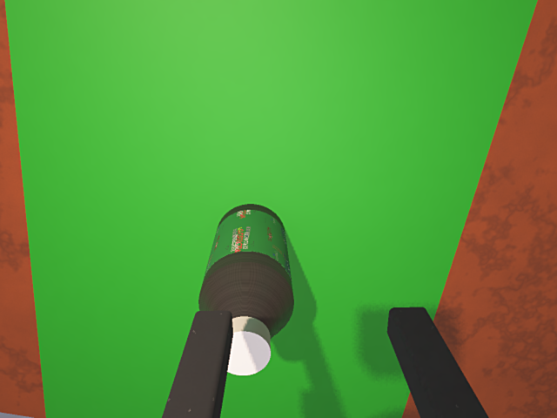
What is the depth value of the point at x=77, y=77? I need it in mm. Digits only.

305

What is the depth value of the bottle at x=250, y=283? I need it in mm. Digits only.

238

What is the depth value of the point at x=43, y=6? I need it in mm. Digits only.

286

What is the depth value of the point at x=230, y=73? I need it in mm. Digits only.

308

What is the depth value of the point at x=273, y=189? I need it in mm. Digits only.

343

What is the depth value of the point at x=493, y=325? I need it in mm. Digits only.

406

